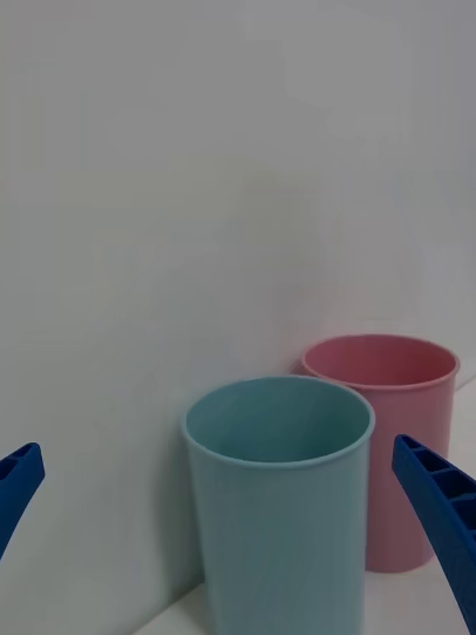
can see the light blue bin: true
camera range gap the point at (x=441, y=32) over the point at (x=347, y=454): 0.31 metres
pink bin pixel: (x=400, y=412)
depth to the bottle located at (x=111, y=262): not found
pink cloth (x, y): not in view
